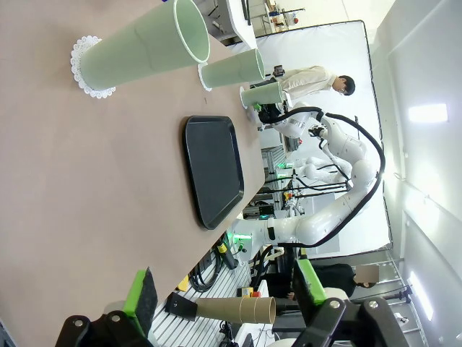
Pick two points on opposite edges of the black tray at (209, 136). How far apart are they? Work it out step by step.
Real size ≈ 28.2 cm
Edge pixels: (205, 116), (223, 219)
Size in the image = sqrt((223 - 205)^2 + (219 - 116)^2) = 105 px
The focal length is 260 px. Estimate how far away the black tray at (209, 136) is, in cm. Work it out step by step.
Depth = focal length * real size / size in the image = 260 * 28.2 / 105 = 69.8 cm
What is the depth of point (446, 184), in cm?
266.6
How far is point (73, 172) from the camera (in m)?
0.27
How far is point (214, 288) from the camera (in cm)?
95.0
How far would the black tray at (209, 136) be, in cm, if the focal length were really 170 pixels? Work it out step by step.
Depth = focal length * real size / size in the image = 170 * 28.2 / 105 = 45.7 cm
